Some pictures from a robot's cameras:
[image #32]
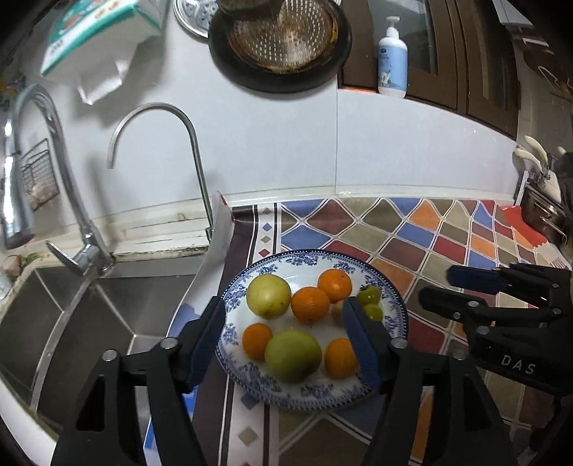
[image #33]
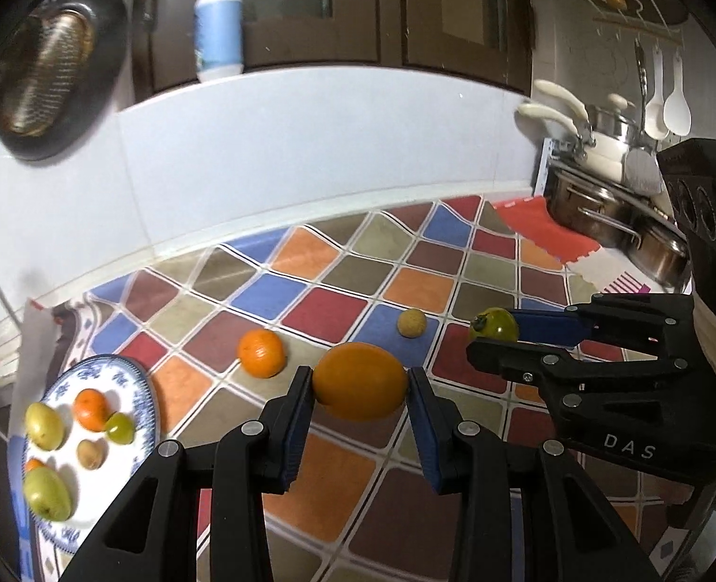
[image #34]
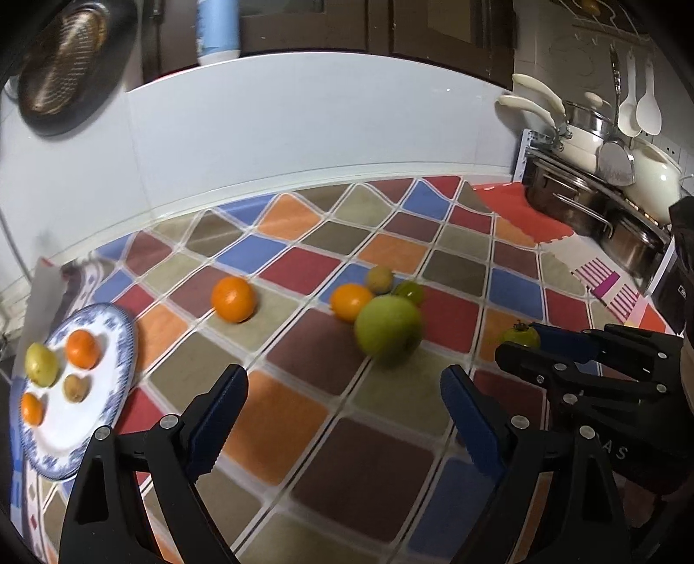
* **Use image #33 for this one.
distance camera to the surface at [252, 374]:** 21.7 cm
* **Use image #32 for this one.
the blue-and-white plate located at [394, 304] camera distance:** 22.8 cm
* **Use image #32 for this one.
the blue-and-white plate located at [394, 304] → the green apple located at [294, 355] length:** 14.1 cm
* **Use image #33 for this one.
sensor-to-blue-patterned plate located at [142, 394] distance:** 19.1 cm
